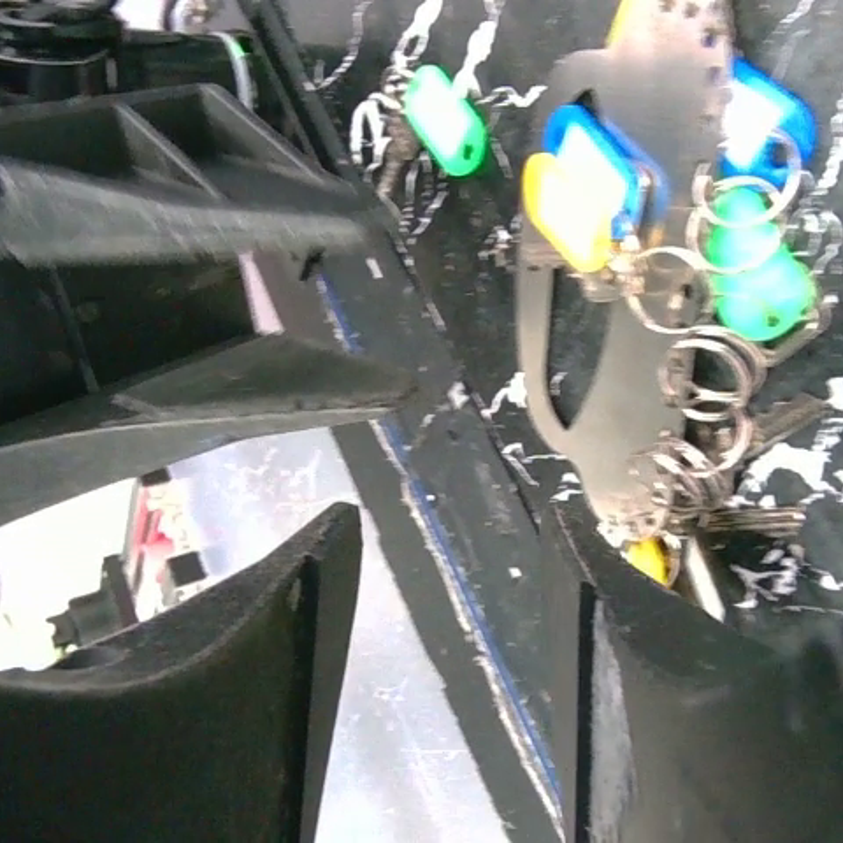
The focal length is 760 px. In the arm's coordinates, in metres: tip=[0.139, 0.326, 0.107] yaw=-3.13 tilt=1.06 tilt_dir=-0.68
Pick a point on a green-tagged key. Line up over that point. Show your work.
Green-tagged key: at (439, 115)
Where the gripper would land: (736, 436)
Gap right in the picture ~ -0.128 m
Gap up in the picture ~ 0.091 m
Picture right, in the arm's axes = (cos(yaw), sin(yaw)) = (cos(-3.13), sin(-3.13)) = (-1.000, -0.012)
Picture up, in the arm's axes = (-sin(yaw), cos(yaw)) = (0.012, -1.000)
Move = gap right * picture right + gap up * picture up = -0.128 * (-1.000, -0.012) + 0.091 * (0.012, -1.000) = (0.129, -0.089) m
Goal = tip + move = (0.139, 0.326) + (0.129, -0.089) = (0.268, 0.237) m
Distance to move = sqrt(0.129**2 + (-0.089)**2) = 0.157 m
Lined up before the move (within 0.02 m)? 0.157 >= 0.02, so no
